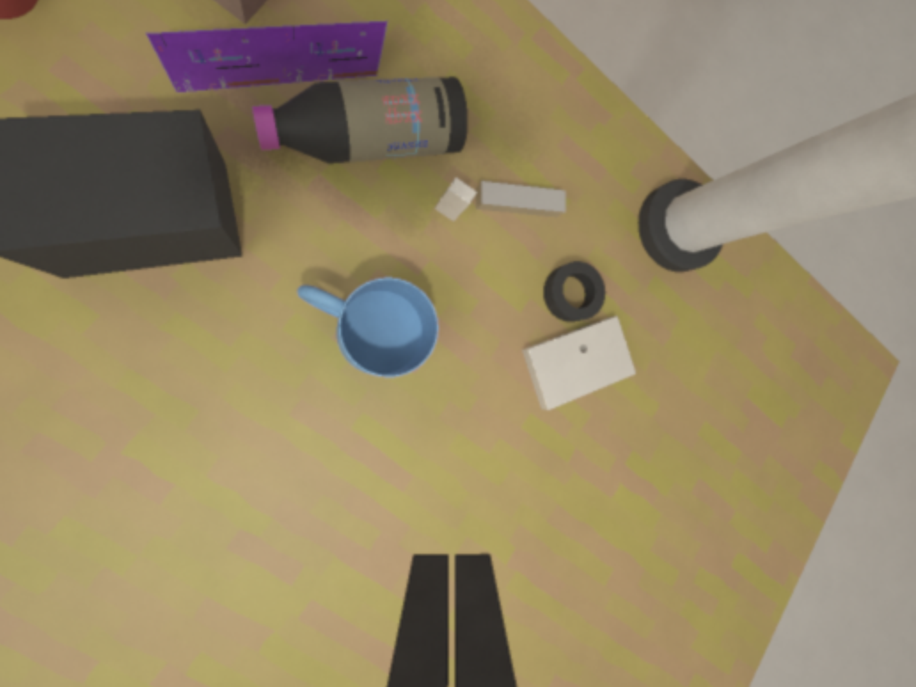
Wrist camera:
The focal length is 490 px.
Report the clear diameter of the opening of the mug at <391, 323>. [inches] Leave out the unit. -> 3
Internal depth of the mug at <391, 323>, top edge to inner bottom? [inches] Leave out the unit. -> 2
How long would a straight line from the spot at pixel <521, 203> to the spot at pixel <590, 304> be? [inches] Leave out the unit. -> 4
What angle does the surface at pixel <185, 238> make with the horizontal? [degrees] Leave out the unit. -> 89
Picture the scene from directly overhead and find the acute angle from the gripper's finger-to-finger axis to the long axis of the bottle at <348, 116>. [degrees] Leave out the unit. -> 12
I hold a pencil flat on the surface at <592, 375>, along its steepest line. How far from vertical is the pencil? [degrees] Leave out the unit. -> 90
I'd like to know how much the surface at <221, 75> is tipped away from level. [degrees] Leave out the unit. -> 90
